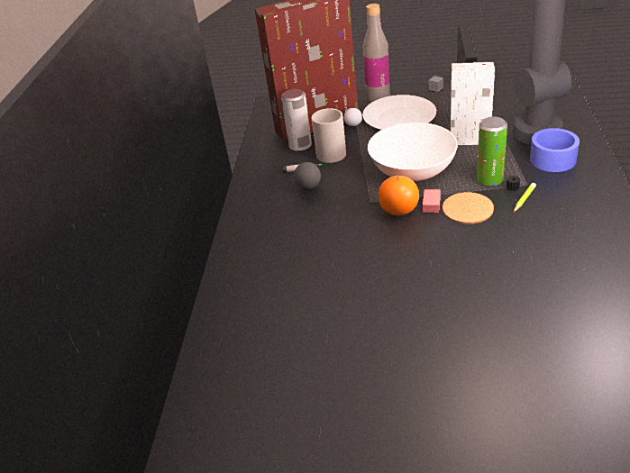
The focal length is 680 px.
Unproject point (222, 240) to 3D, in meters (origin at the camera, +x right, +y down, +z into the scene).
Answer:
(-0.180, 0.007, 1.317)

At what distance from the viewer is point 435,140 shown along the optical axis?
144.8cm

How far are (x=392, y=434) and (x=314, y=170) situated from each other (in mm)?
621

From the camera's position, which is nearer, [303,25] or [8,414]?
[8,414]

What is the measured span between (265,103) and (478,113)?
0.58m

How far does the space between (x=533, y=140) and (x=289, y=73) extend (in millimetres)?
541

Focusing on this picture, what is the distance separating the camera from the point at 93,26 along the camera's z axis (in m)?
1.09

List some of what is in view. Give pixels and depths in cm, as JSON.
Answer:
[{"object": "can", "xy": [491, 150], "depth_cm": 129.6}, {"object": "plate", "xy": [398, 111], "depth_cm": 162.5}, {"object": "ball", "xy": [352, 116], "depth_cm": 157.0}]

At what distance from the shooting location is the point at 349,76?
5.108ft

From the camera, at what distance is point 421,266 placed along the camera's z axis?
3.917ft

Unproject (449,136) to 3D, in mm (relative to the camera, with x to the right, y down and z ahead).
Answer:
(283, -211, 1417)

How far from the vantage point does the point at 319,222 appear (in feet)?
4.35

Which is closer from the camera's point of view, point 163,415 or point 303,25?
point 163,415

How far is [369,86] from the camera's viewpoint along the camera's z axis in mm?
1662

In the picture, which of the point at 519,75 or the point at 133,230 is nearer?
the point at 133,230

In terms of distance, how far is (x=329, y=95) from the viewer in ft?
5.12

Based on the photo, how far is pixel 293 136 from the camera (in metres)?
1.51

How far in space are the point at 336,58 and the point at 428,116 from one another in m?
0.25
